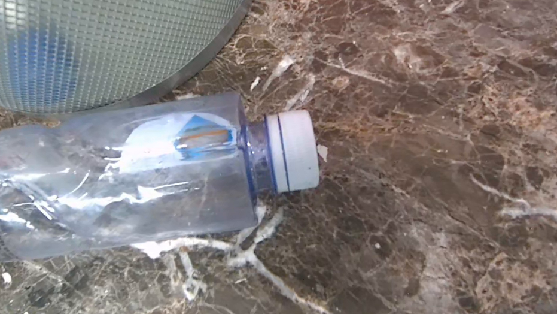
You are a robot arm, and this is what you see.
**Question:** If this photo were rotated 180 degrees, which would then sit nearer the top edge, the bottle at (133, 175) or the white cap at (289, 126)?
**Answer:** the bottle

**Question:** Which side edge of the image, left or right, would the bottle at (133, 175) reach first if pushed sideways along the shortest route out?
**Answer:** left

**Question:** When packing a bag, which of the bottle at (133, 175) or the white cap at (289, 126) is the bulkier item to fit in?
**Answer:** the bottle

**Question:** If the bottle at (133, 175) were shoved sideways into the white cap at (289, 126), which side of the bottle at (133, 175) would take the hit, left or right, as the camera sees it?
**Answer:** right

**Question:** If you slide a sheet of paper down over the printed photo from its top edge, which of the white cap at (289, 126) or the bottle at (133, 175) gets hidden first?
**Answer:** the white cap

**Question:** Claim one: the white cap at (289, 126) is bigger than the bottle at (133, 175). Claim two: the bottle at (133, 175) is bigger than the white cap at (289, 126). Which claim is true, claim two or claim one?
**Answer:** claim two

